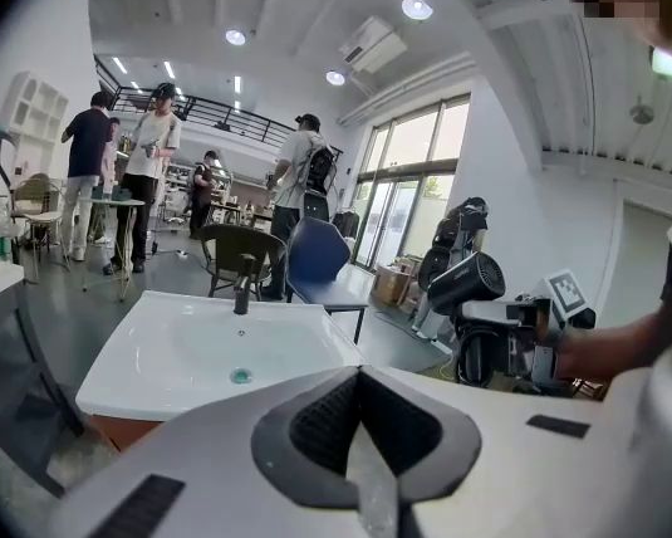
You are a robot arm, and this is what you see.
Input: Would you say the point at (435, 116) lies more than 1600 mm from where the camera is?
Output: yes
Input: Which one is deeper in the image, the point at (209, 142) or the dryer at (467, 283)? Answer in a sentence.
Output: Between the point at (209, 142) and the dryer at (467, 283), the one that lies farther from the camera is the point at (209, 142).
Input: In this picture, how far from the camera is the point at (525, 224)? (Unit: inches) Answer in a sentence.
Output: The point at (525, 224) sits 65.7 in from the camera.
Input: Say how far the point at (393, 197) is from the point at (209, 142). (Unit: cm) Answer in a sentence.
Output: Going straight from the point at (393, 197) to the point at (209, 142) covers 543.5 cm.
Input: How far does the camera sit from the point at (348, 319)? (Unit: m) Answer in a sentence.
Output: The camera sees the point at (348, 319) at a depth of 1.831 m.
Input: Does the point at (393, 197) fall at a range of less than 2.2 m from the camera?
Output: no
